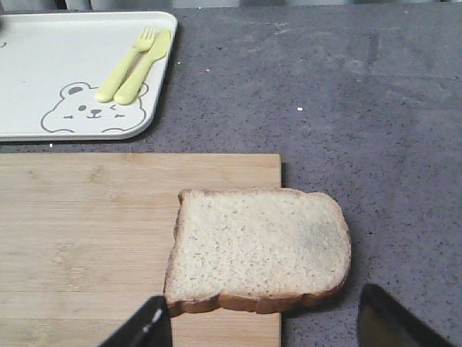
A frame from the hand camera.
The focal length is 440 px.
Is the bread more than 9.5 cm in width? Yes.
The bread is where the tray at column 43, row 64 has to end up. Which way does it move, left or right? Right.
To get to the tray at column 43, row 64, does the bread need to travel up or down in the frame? Up.
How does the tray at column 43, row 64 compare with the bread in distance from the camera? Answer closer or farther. Farther.
